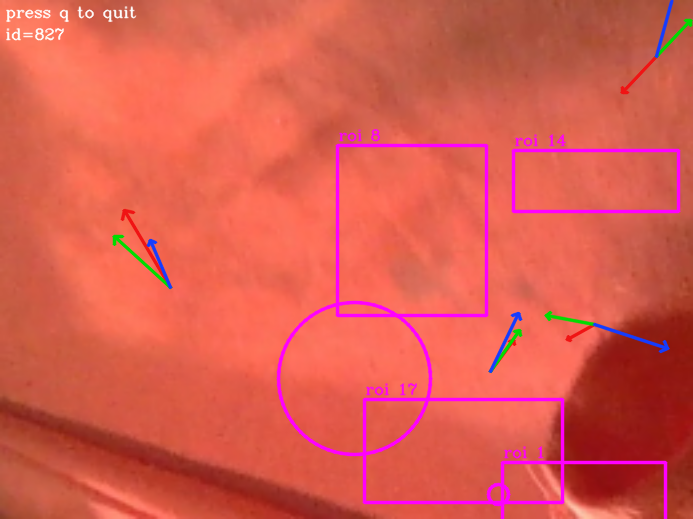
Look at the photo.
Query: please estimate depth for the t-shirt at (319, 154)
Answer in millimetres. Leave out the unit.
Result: 130
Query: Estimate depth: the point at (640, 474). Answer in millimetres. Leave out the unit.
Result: 101
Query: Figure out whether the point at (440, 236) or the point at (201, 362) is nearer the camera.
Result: point at (440, 236)
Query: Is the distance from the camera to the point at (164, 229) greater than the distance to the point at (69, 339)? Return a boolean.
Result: False
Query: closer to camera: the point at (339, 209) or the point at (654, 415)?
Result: point at (654, 415)
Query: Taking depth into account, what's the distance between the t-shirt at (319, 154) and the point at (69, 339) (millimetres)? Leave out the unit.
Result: 142
